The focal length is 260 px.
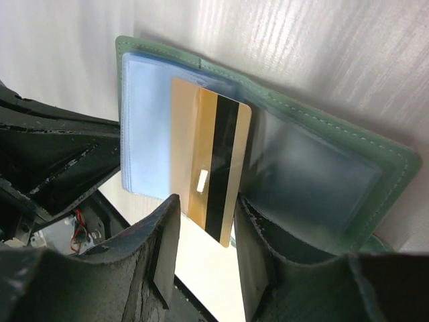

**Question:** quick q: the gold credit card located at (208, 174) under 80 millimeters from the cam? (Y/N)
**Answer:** N.

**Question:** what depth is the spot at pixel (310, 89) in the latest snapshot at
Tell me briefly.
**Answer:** 103 millimeters from the camera.

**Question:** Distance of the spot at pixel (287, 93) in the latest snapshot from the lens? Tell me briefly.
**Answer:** About 110 millimeters.

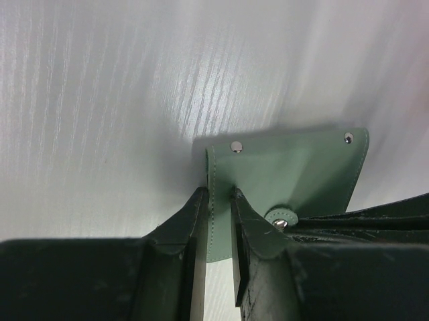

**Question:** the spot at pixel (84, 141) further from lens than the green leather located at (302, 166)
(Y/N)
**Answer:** N.

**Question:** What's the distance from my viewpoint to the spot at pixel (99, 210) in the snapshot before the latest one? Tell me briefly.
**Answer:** Around 315 millimeters.

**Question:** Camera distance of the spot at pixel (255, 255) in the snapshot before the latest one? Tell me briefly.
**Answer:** Somewhere near 81 millimeters.

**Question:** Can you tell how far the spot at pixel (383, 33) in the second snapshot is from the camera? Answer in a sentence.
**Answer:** It's roughly 152 millimeters from the lens.

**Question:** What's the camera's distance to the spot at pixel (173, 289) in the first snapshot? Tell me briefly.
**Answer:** Depth: 262 millimeters.

